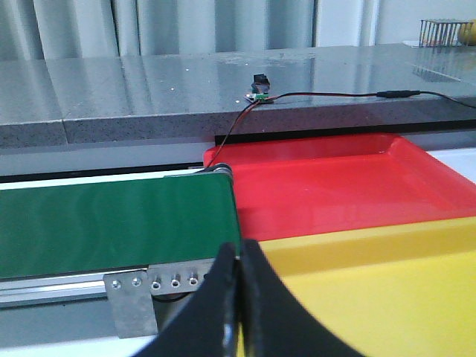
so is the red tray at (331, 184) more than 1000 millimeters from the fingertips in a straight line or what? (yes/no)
No.

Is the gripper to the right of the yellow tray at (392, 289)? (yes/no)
No.

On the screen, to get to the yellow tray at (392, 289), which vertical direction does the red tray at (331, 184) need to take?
Down.

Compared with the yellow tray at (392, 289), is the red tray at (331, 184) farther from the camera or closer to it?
Farther.

